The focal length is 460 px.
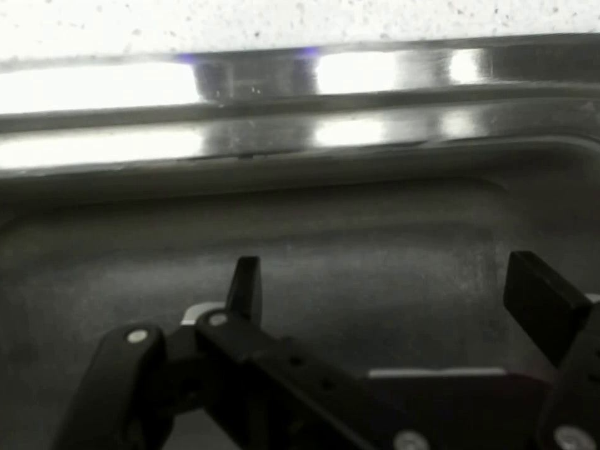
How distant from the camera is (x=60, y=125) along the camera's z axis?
0.163 metres

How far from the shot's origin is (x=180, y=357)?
0.366ft

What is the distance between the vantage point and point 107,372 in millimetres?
96

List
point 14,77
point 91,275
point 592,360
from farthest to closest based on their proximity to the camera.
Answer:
point 91,275
point 14,77
point 592,360

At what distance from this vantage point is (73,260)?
0.263m

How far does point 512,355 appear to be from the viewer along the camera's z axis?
29.8cm

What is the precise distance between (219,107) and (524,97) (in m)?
0.120

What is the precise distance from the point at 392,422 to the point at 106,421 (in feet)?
0.168

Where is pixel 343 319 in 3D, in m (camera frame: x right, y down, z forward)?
(0.028, 0.060, 0.291)

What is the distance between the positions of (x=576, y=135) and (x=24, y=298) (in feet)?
0.954

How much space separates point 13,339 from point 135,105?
6.98 inches

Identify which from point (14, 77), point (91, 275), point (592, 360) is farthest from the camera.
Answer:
point (91, 275)

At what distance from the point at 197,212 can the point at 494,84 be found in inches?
6.78

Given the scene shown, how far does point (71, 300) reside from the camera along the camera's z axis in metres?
0.264

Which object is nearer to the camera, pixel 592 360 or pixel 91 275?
pixel 592 360

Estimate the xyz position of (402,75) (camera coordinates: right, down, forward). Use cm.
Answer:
(3.9, -5.6, 17.3)

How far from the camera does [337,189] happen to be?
0.284 meters

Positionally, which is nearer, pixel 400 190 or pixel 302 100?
pixel 302 100

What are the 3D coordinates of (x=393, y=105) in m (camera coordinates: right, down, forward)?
(0.036, -0.046, 0.178)

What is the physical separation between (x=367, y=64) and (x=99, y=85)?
0.319ft

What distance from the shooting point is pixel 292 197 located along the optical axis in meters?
0.281

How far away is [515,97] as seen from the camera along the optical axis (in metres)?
0.183
